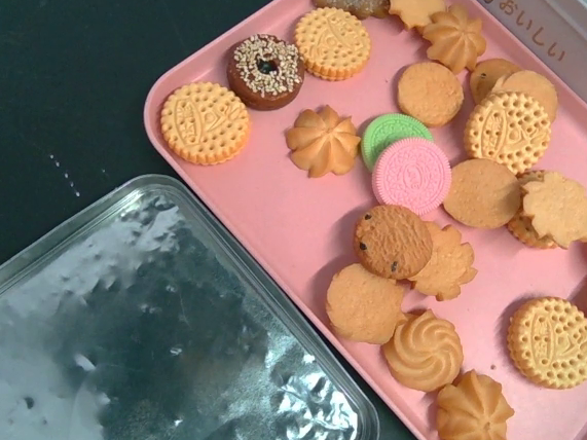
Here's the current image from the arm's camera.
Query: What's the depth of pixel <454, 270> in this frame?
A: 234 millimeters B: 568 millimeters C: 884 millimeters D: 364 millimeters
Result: A
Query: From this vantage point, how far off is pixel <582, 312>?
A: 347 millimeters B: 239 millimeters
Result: B
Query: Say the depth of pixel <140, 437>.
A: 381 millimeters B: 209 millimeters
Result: B
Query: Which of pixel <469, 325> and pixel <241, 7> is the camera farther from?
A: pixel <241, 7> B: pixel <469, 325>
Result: A
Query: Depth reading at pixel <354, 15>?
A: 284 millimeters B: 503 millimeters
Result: A
